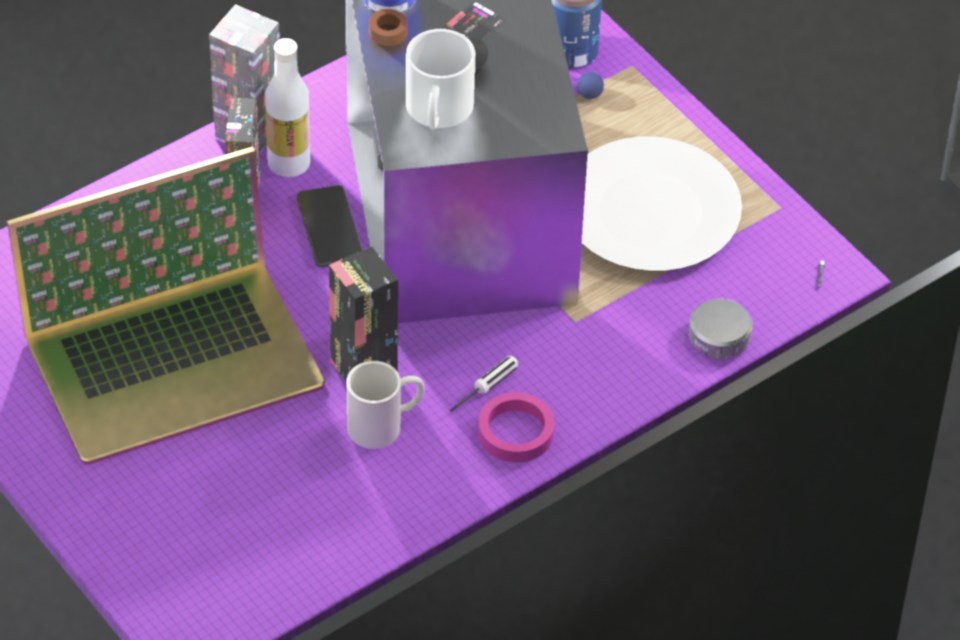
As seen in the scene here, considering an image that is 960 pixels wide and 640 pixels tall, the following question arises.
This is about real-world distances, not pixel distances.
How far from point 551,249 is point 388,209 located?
25.0 cm

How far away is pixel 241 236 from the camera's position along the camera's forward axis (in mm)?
4718

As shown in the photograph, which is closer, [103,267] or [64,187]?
[103,267]

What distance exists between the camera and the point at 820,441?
468.3 cm

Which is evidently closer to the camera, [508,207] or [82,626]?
[508,207]

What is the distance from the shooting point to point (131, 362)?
4.65 meters

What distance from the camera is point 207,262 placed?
4724mm

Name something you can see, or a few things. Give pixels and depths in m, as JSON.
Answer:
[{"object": "card", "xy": [474, 21], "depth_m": 4.664}, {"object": "screwdriver", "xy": [492, 378], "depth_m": 4.641}]

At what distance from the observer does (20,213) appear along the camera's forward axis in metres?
6.10

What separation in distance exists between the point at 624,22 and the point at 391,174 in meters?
2.02

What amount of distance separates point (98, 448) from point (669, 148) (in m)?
0.95

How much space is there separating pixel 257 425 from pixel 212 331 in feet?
0.55

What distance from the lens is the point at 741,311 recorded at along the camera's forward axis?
4707mm

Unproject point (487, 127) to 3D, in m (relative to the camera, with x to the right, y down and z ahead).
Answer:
(0.010, -0.253, 4.539)

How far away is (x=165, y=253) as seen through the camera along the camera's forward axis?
4.68 metres

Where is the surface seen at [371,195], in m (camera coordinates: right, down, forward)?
(-0.153, -0.175, 4.866)

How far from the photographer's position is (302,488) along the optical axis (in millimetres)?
4539

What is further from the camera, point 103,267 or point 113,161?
point 113,161
